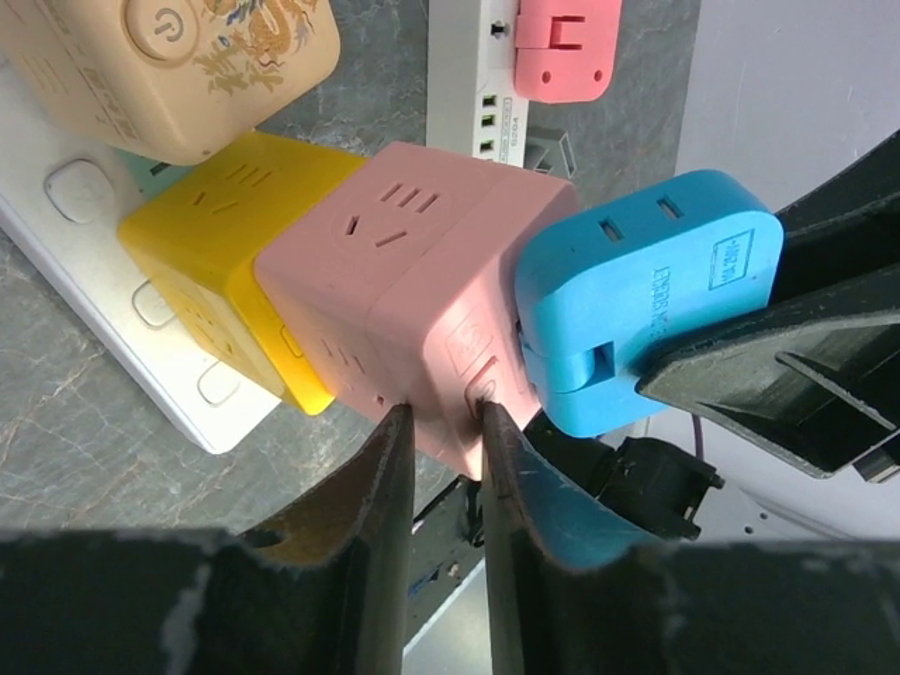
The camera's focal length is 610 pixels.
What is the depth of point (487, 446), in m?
0.113
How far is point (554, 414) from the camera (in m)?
0.156
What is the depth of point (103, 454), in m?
0.232
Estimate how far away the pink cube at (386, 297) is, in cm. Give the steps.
True span ≈ 6.4 cm
Endpoints: (255, 269), (514, 326)
Apparent span = √((514 - 255)² + (326 - 269)²) = 265 px
Distance = focal length · true span / apparent span = 610 · 6.4 / 265 = 14.7 cm
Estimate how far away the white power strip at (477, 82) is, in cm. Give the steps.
True span ≈ 4.2 cm
Endpoints: (427, 81), (511, 83)
Apparent span = √((511 - 427)² + (83 - 81)²) = 84 px
Distance = focal length · true span / apparent span = 610 · 4.2 / 84 = 30.5 cm
